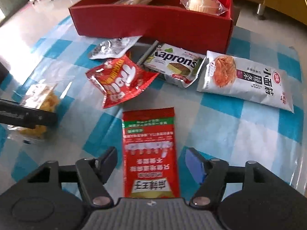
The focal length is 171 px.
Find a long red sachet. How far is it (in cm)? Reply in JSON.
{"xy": [149, 151], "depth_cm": 16.0}
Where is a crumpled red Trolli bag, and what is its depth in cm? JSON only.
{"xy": [120, 80], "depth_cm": 21.6}
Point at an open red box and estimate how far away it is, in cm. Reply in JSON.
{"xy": [149, 23], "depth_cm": 22.9}
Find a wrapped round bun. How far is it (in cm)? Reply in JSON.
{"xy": [202, 5], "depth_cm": 25.7}
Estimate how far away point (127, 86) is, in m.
0.211
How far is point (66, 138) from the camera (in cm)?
20.3
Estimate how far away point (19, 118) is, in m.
0.119
